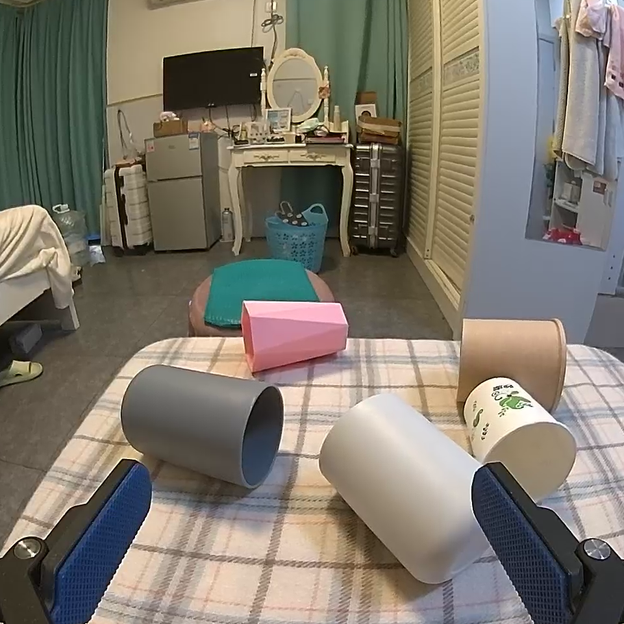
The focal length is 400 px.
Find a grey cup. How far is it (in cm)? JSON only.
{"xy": [202, 424], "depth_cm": 23.8}
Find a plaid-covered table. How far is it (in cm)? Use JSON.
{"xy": [325, 609], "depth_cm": 18.5}
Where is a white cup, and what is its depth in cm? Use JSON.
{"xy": [406, 482], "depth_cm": 18.9}
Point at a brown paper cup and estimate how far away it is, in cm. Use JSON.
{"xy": [513, 359], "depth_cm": 28.9}
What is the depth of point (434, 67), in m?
1.577
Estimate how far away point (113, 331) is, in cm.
161.2
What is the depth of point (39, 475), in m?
0.871
